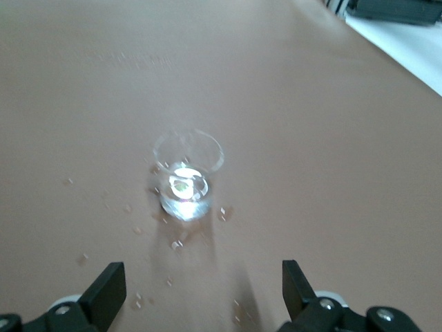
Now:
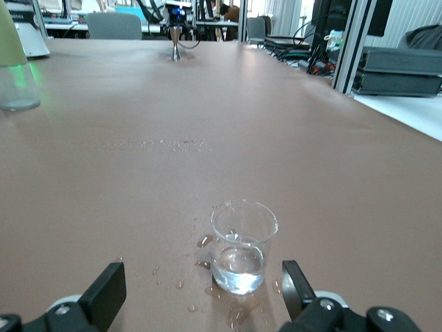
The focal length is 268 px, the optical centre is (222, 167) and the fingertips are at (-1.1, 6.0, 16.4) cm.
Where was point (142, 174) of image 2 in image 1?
[99, 93]
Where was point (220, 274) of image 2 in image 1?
[166, 201]
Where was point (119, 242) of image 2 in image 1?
[69, 165]
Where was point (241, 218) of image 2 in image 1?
[188, 147]
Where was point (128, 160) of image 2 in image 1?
[84, 75]
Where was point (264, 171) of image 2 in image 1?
[231, 98]
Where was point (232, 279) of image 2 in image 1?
[177, 207]
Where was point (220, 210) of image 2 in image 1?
[167, 139]
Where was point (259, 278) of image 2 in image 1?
[204, 206]
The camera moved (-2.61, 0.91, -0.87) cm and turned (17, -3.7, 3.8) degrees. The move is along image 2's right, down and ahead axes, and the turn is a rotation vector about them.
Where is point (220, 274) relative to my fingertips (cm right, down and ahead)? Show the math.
Same point in image 1: (166, 201)
Lens distortion: small
Corrected for the turn = (166, 201) rotated by (-17, 3.7, -3.8) degrees = (185, 290)
Disparity in x = 185 − 220 = -35 px
Pixels from centre = 185 − 222 = -37 px
Depth = (focal length × move right − pixels from centre × move ahead) / disparity = (268 × (-2.61) − (-37) × (-0.87)) / (-35) = (-699.48 − 32.19) / (-35) = -731.67 / (-35) = 20.9 cm
Right of the camera = (x − centre x) × depth / focal length = (220 − 222) × 20.9 / 268 = -0.2 cm
Down from the camera = (y − centre y) × depth / focal length = (274 − 167) × 20.9 / 268 = 8.3 cm
From the fingertips = (right, down, depth) − fingertips = (-0.2, 8.3, 20.9) − (-1.1, 6.0, 16.4) = (0.9, 2.3, 4.5) cm
Would closing now pinch that exact spot? no
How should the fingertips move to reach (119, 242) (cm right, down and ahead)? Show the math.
Same point in image 1: (69, 165)
Lens distortion: small
Corrected for the turn = (69, 165) rotated by (-17, 3.7, -3.8) degrees = (87, 255)
Disparity in x = 87 − 119 = -32 px
Pixels from centre = 87 − 222 = -135 px
Depth = (focal length × move right − pixels from centre × move ahead) / disparity = (268 × (-2.61) − (-135) × (-0.87)) / (-32) = (-699.48 − 117.45) / (-32) = -816.93 / (-32) = 25.5 cm
Right of the camera = (x − centre x) × depth / focal length = (119 − 222) × 25.5 / 268 = -9.8 cm
Down from the camera = (y − centre y) × depth / focal length = (242 − 167) × 25.5 / 268 = 7.1 cm
From the fingertips = (right, down, depth) − fingertips = (-9.8, 7.1, 25.5) − (-1.1, 6.0, 16.4) = (-8.7, 1.1, 9.1) cm
Would closing now pinch that exact spot? no
